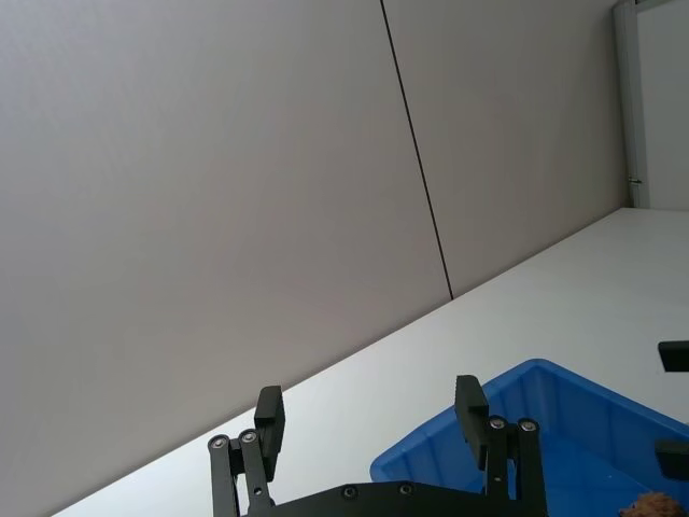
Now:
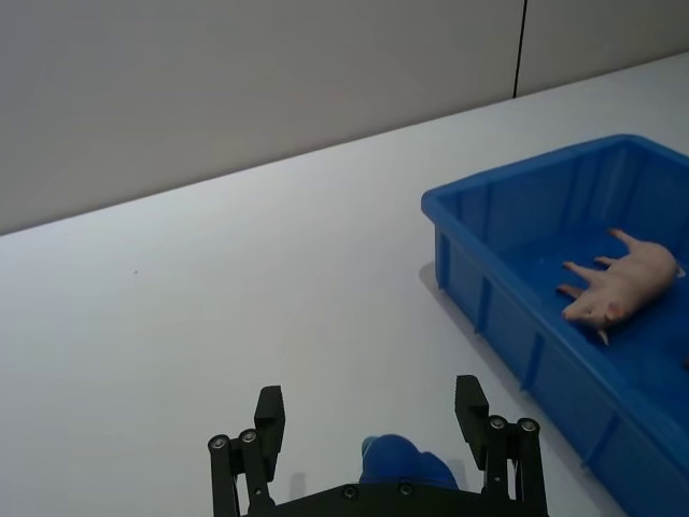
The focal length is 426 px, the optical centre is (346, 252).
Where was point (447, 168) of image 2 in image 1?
[403, 392]
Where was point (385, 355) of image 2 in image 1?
out of view
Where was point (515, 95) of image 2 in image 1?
[452, 296]
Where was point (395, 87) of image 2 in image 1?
[345, 318]
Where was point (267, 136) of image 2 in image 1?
[237, 388]
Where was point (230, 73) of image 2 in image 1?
[197, 345]
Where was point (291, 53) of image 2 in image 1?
[248, 316]
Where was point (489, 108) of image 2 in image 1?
[432, 315]
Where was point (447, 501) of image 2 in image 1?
on the gripper
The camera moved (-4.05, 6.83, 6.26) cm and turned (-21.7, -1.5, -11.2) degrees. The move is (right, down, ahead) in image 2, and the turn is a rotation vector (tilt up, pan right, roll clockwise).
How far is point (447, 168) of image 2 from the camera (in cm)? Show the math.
In image 1: (403, 392)
Lens distortion: small
With the camera's turn undone = (403, 392) rotated by (21.7, 1.5, 11.2) degrees = (400, 236)
Shift in y = 236 − 168 = 68 px
Pixels from centre = 236 − 252 = -16 px
Depth = (focal length × move down − pixels from centre × move ahead) ÷ shift = (426 × 6.83 − (-16) × 6.26) ÷ 68 = (2909.58 − (-100.16)) ÷ 68 = 3009.74 ÷ 68 = 44.3 cm
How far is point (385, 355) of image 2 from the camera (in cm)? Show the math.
In image 1: out of view, so can't triangulate
Depth by eye ≈ 26.7 cm
